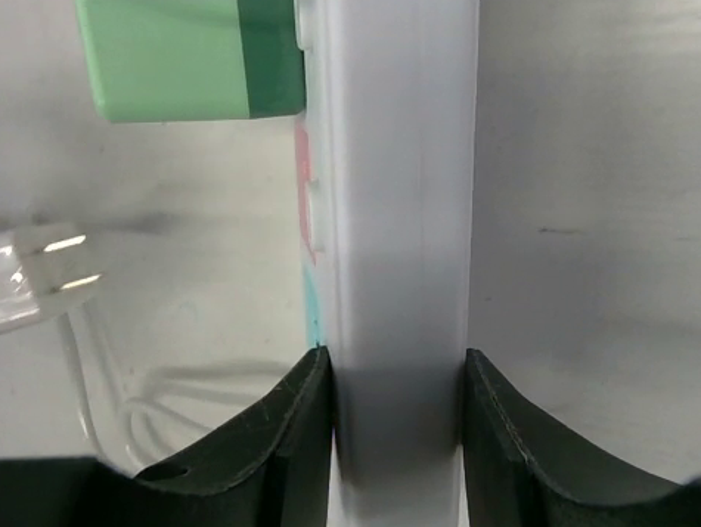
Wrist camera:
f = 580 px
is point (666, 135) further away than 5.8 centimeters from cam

Yes

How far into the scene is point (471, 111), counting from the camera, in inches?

Around 4.3 inches

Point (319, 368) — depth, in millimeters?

Around 128 millimeters

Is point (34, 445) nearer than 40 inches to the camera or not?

Yes

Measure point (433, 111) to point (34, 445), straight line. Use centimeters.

Around 38.3 centimeters

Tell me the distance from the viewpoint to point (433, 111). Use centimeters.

Around 10.8 centimeters

